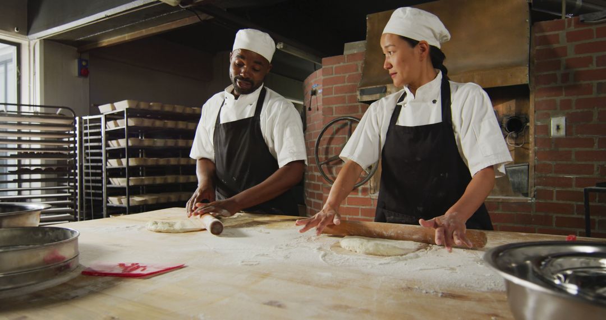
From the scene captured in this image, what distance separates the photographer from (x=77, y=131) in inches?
191

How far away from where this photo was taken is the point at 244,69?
2.05m

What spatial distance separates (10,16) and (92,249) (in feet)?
15.2

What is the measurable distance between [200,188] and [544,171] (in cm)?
237

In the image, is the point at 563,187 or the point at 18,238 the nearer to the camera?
the point at 18,238

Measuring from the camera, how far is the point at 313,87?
4.30 meters

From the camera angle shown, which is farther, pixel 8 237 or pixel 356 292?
pixel 8 237

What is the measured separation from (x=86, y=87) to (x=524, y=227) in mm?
5216

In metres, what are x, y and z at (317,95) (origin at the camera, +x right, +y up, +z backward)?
(0.17, 0.73, -4.23)

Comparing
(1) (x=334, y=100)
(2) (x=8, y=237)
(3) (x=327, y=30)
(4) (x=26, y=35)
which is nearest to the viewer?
(2) (x=8, y=237)

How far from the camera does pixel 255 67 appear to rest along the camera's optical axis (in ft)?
6.76

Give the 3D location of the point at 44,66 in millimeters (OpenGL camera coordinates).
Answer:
(-3109, 1124, -4512)

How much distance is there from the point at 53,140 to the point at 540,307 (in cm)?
450

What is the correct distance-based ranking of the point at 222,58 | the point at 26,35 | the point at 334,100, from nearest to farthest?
the point at 334,100 < the point at 26,35 < the point at 222,58

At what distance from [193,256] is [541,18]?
16.8ft

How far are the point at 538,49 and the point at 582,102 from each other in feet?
1.54

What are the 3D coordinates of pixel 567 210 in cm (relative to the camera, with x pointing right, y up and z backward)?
(185, -35, -263)

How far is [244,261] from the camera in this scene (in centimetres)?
100

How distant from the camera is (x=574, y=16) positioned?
264 centimetres

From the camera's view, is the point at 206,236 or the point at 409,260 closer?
the point at 409,260

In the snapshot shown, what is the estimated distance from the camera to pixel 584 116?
8.39 ft

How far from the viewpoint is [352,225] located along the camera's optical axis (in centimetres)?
132

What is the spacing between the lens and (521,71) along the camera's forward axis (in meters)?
2.50
